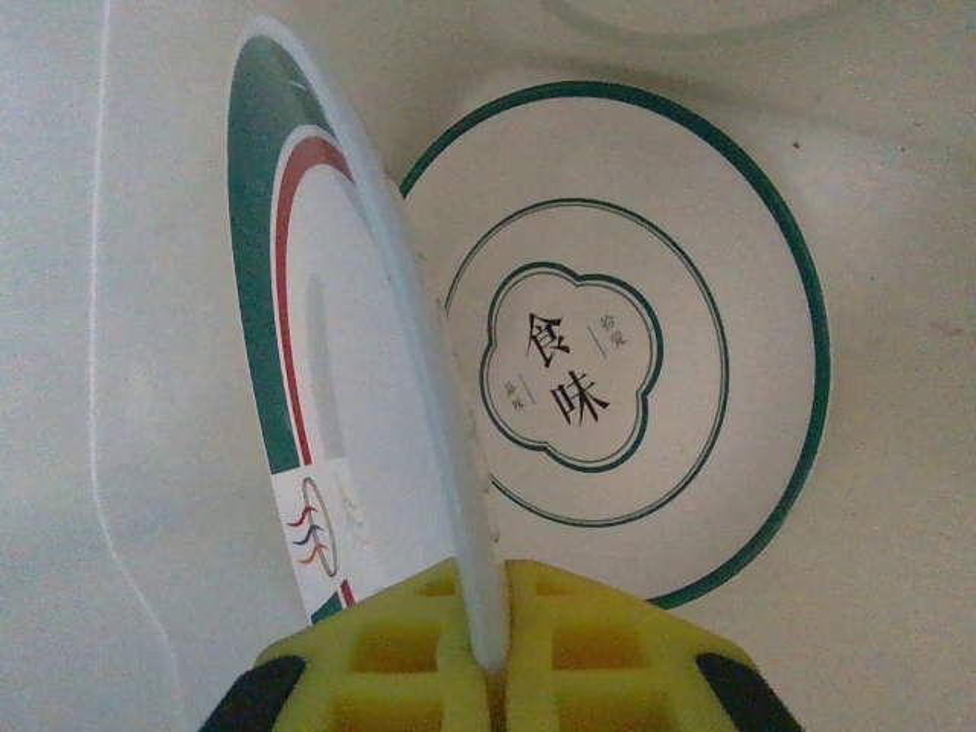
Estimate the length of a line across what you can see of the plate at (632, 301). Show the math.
Physical size ≈ 17.4 cm
Opposite edges: (567, 82), (709, 589)
Apparent size = √((709 - 567)² + (589 - 82)²) = 527 px
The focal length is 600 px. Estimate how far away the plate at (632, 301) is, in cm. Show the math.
Depth = focal length · physical size / apparent size = 600 · 17.4 / 527 = 19.8 cm
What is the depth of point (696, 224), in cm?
18.0
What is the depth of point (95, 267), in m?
0.18
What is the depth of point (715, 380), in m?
0.18
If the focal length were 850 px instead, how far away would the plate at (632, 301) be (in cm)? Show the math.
Depth = focal length · physical size / apparent size = 850 · 17.4 / 527 = 28.1 cm
